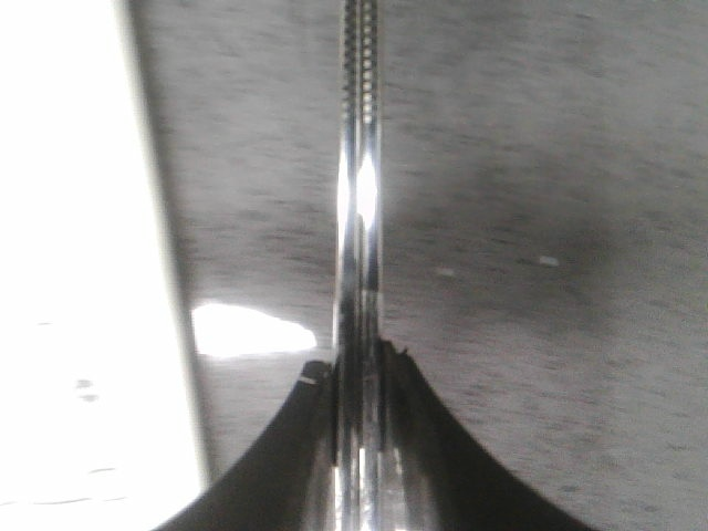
Determine the distance from point (569, 133) to point (472, 272). [inches] Answer in JSON. -> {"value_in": 2.4}
For the log: distance between point (586, 63) and point (302, 129), in inches? Answer in JSON. -> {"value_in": 4.1}
How far is point (74, 37) to point (299, 387), in inches? Answer in JSON. -> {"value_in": 6.2}
I'd like to know which is nearer the camera: point (299, 387) or point (569, 133). Answer in JSON. -> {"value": "point (299, 387)"}
Point (74, 37) is how far from the camera, in inches? Answer in JSON. -> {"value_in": 7.4}
Please tell me the depth of point (586, 63) as seen from the camera. [inches] Answer in JSON. -> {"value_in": 7.8}
From this vantage point, how far off is point (302, 129), in inches? Answer in JSON. -> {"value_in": 7.7}
So is point (472, 272) further from the camera than 4 in, would you say? Answer in JSON. -> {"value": true}
